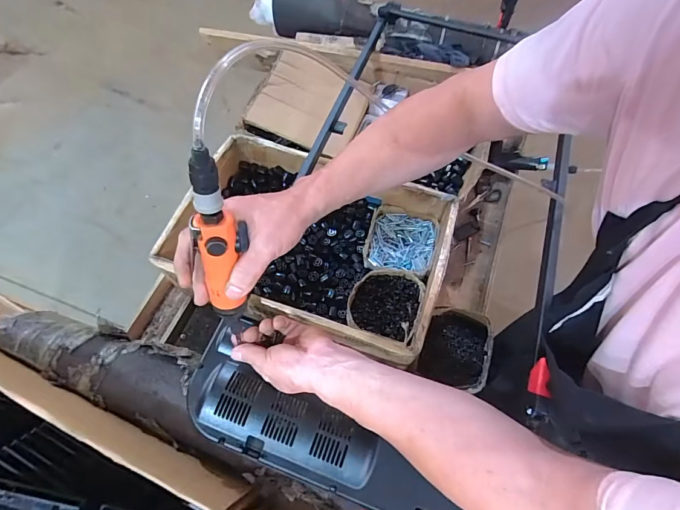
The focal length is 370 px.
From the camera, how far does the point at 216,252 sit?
1.149ft

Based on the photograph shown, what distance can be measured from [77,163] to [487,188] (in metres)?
1.966

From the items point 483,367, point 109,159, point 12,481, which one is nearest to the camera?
point 12,481

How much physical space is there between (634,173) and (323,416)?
436mm

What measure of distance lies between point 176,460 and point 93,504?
4.21 inches

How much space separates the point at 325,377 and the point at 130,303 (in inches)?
57.66

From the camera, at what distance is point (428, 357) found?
76.5 centimetres

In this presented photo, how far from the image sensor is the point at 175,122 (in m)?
1.954

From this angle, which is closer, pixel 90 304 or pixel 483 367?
pixel 483 367

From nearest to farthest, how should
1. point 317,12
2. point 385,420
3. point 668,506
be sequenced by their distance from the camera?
point 668,506, point 385,420, point 317,12

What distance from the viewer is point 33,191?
1834 mm

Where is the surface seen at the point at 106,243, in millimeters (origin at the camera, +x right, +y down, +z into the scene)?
(-1057, -53, 1661)

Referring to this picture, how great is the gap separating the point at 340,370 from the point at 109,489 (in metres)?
0.392

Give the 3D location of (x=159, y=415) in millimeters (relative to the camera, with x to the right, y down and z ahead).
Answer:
(-273, 244, 558)

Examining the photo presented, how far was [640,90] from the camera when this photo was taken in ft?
0.864

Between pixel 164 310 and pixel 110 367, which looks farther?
pixel 164 310

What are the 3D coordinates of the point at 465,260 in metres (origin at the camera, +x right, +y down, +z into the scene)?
(0.314, 0.014, 0.917)

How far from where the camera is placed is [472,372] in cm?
73.1

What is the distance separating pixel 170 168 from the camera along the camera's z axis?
1847mm

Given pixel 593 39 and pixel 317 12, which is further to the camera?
pixel 317 12

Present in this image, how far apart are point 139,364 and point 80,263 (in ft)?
4.370

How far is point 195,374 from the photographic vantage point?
1.732 ft

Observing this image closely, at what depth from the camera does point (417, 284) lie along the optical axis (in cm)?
75.4
